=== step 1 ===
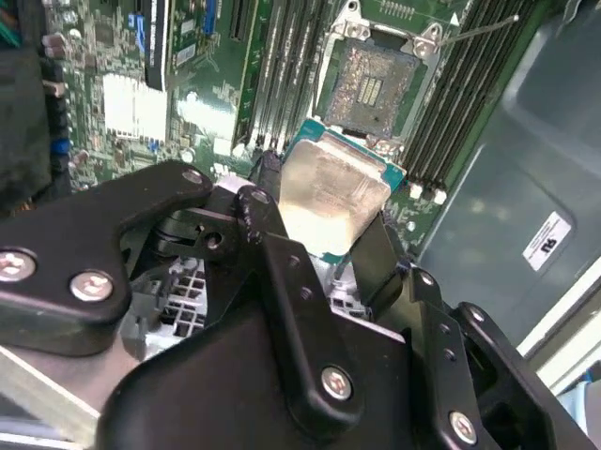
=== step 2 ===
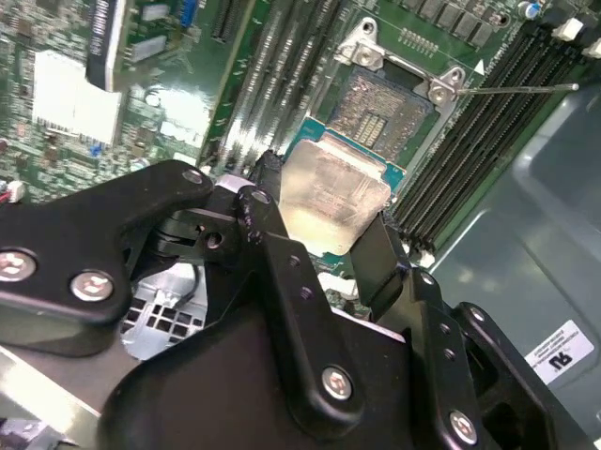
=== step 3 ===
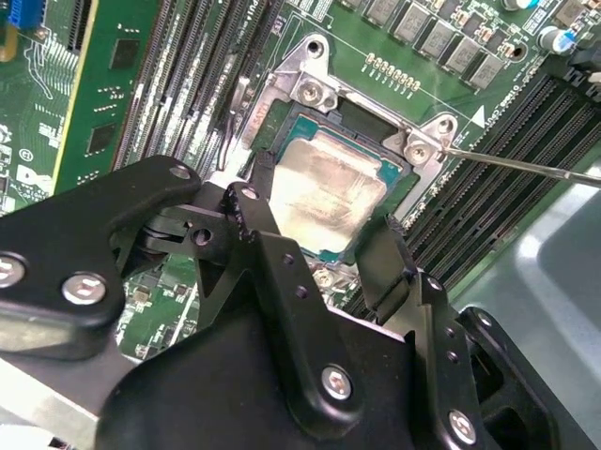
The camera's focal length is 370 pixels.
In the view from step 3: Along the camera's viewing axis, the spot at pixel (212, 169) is 14.7 cm out.
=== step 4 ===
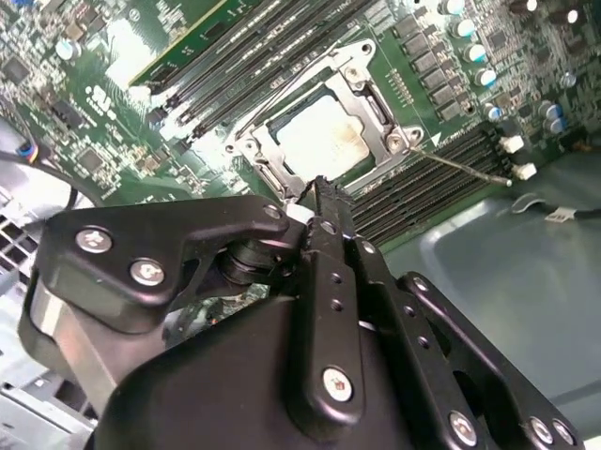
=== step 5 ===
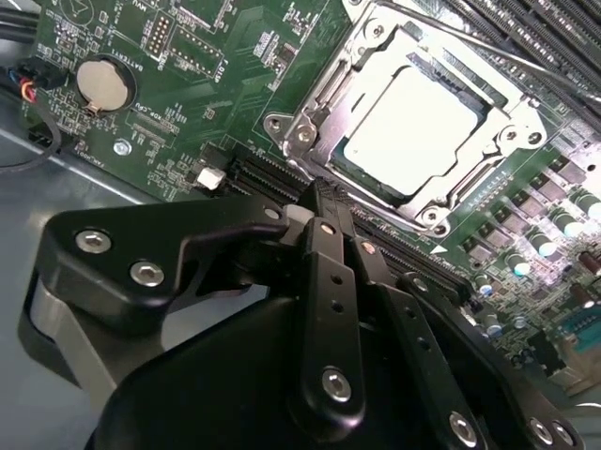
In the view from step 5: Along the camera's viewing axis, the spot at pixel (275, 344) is 7.4 cm out.
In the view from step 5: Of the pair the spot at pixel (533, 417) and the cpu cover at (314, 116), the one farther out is the cpu cover at (314, 116).
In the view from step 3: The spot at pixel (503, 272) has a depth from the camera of 16.8 cm.
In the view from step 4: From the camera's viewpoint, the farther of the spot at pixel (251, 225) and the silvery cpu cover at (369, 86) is the silvery cpu cover at (369, 86).
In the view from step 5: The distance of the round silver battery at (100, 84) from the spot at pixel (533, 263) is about 21.7 cm.
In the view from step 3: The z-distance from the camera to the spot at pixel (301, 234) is 15.6 cm.
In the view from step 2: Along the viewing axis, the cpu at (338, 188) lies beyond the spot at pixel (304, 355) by 7.8 cm.
